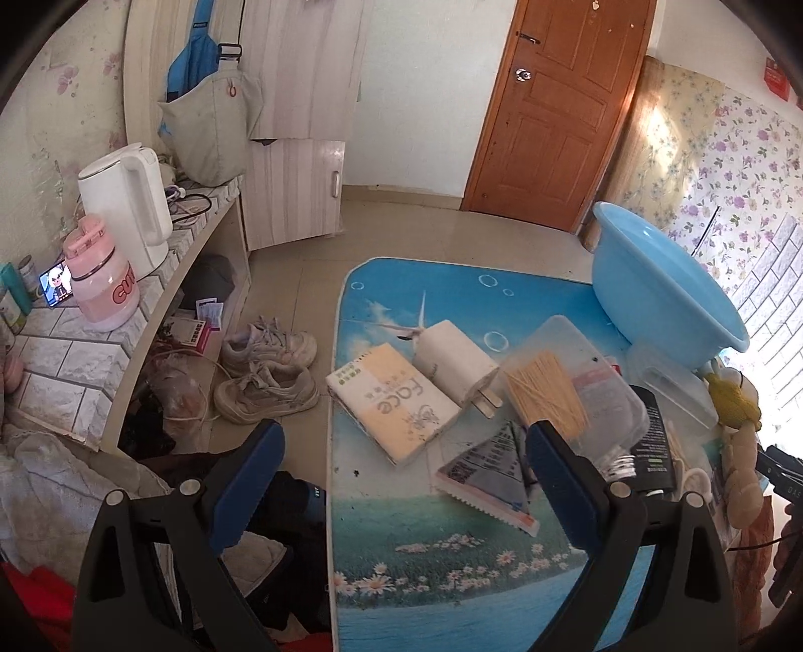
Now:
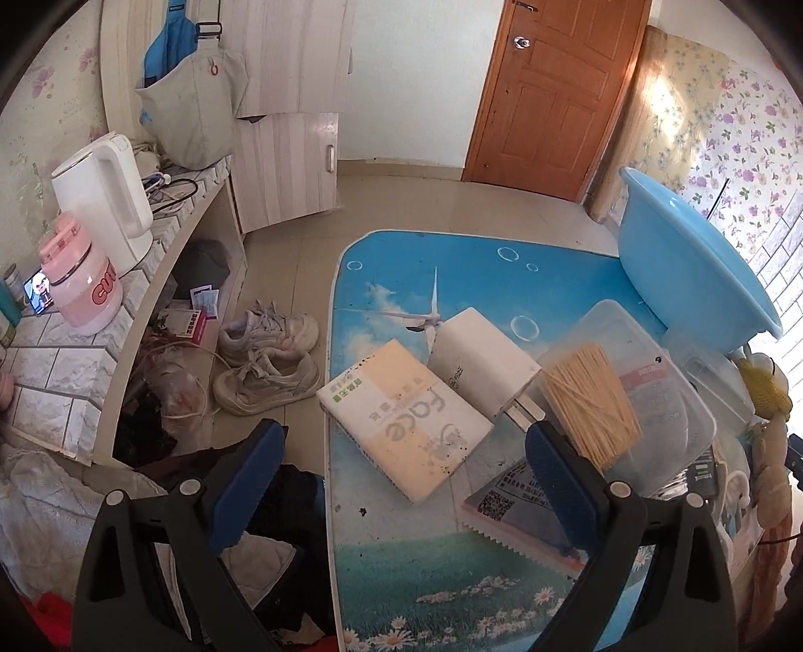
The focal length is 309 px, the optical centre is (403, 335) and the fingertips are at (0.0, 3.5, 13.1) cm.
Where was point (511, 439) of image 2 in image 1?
[478, 425]
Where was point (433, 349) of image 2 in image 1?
[416, 351]
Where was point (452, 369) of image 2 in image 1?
[430, 366]
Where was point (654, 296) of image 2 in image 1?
[620, 317]
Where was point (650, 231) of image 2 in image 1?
[616, 258]
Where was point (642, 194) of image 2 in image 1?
[605, 227]
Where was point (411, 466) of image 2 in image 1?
[395, 433]
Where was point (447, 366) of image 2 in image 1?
[426, 363]
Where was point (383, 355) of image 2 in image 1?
[378, 352]
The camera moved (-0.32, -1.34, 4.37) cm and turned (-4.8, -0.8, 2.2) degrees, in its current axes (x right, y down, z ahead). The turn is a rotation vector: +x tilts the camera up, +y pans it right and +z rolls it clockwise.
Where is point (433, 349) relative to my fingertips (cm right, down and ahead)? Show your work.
Match in image 1: (416, 351)
Lens distortion: small
Without the rotation = (416, 351) rotated by (4.8, 0.8, -2.2) degrees = (420, 325)
Disparity in y = 325 - 349 = -24 px
Pixels from centre = 325 - 335 = -10 px
Depth = (focal length · move down - pixels from centre · move ahead) / disparity = (309 · (-1.34) - (-10) · 4.37) / (-24) = (-414.06 - (-43.7)) / (-24) = -370.36 / (-24) = 15.4 cm
Right of the camera = (x - centre x) · depth / focal length = (433 - 403) · 15.4 / 309 = 1.5 cm
Down from the camera = (y - centre y) · depth / focal length = (349 - 335) · 15.4 / 309 = 0.7 cm
Offset = (right, down, depth) - fingertips = (1.5, 0.7, 15.4) - (0.0, 3.5, 13.1) = (1.5, -2.8, 2.3) cm
Between the fingers? no
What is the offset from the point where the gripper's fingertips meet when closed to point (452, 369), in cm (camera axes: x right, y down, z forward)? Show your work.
Match in image 1: (430, 366)
Lens distortion: small
Without the rotation = (430, 366) rotated by (4.8, 0.8, -2.2) degrees = (435, 339)
Disparity in y = 339 - 369 = -30 px
Pixels from centre = 339 - 335 = 4 px
Depth = (focal length · move down - pixels from centre · move ahead) / disparity = (309 · (-1.34) - 4 · 4.37) / (-30) = (-414.06 - 17.48) / (-30) = -431.54 / (-30) = 14.4 cm
Right of the camera = (x - centre x) · depth / focal length = (452 - 403) · 14.4 / 309 = 2.3 cm
Down from the camera = (y - centre y) · depth / focal length = (369 - 335) · 14.4 / 309 = 1.6 cm
Offset = (right, down, depth) - fingertips = (2.3, 1.6, 14.4) - (0.0, 3.5, 13.1) = (2.3, -1.9, 1.3) cm
Between the fingers? no
